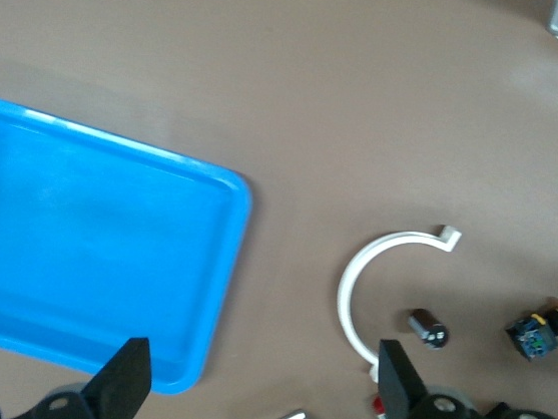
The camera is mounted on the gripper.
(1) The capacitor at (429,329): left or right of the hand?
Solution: Right
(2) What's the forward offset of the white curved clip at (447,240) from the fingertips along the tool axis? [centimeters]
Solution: 27.1 centimeters
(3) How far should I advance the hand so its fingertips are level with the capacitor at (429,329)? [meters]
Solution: 0.249 meters
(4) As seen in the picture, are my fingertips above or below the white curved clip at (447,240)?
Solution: Below
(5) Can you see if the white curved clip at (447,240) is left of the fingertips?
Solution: No
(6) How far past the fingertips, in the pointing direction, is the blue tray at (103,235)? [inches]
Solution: 11.1 inches
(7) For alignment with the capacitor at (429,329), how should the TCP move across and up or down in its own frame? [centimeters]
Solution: Right: 16.2 centimeters and down: 8.5 centimeters
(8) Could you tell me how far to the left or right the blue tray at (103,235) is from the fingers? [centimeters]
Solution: Left: 20.2 centimeters
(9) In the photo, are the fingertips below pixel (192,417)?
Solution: No
